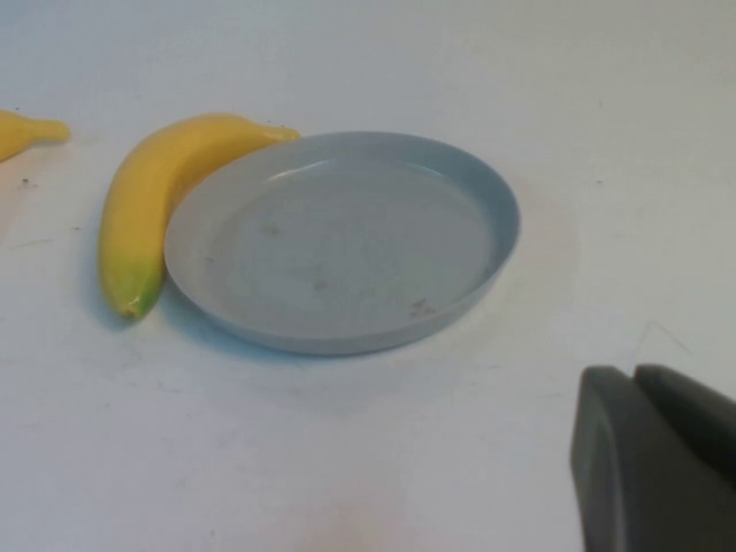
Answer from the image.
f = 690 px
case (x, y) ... can't see any case
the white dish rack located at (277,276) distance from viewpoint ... can't see any white dish rack
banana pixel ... (148,197)
